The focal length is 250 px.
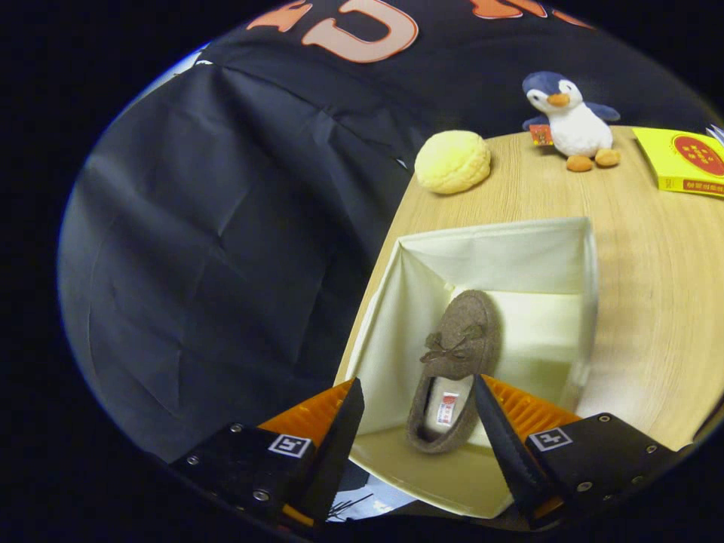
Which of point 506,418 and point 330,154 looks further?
point 330,154

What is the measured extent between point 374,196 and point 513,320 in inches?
34.59

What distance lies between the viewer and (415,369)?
11.65 inches

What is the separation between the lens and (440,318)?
32.4 cm

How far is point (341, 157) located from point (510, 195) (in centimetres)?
70.7

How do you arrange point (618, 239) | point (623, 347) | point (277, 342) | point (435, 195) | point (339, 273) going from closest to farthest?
point (623, 347) < point (618, 239) < point (435, 195) < point (277, 342) < point (339, 273)

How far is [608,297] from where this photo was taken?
192mm

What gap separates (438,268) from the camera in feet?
0.997

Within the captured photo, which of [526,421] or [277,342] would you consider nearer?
[526,421]

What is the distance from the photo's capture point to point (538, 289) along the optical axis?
0.246 metres

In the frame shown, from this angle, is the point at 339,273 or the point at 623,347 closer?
the point at 623,347

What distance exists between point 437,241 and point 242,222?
0.684m

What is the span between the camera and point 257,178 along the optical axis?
0.749 m

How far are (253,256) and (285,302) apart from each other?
204mm

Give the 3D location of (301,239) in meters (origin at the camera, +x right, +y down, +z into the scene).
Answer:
(-0.218, -0.129, 0.855)

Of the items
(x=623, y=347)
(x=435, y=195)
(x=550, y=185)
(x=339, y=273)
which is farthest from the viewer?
(x=339, y=273)

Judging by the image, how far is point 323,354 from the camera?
0.859 m

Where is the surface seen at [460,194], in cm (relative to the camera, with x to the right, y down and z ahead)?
(21.2, -20.3, 49.9)

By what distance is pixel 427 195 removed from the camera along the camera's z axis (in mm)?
583

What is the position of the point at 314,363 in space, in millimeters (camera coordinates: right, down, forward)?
(-187, 374, 829)

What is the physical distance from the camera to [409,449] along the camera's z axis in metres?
0.210

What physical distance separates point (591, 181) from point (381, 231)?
889mm

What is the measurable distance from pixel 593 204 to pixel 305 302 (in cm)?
85.4
